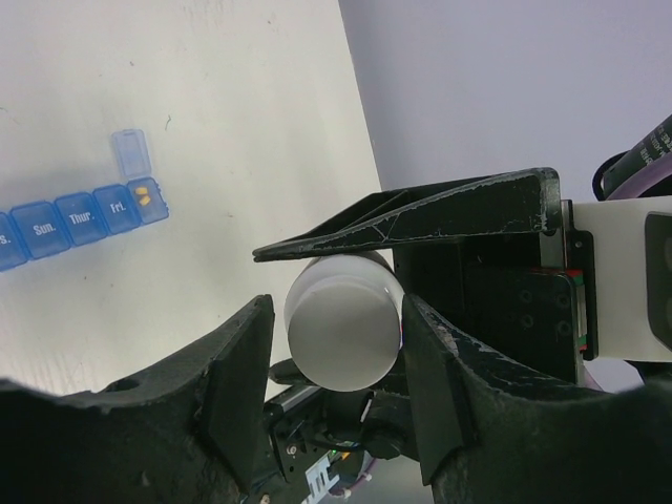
Q: Looking at this photo, what's the depth of the surface at (256, 51) (metres)? Number only.
A: 0.514
Q: farther from camera: the surface at (579, 217) than the surface at (240, 380)?
A: Yep.
Q: If I drew a straight line from the surface at (579, 217) to the surface at (378, 48), how long would it be (metres)? Number only.
A: 0.664
Q: Depth to the surface at (378, 48), please. [metres] Number only.
A: 0.718
Q: In this picture, how far from the camera is the surface at (629, 351) (metres)? Number only.
A: 0.145
Q: Camera-to-surface at (202, 142) range (metres)? Number only.
A: 0.432
Q: Camera distance of the surface at (170, 83) (metres)? Number only.
A: 0.412
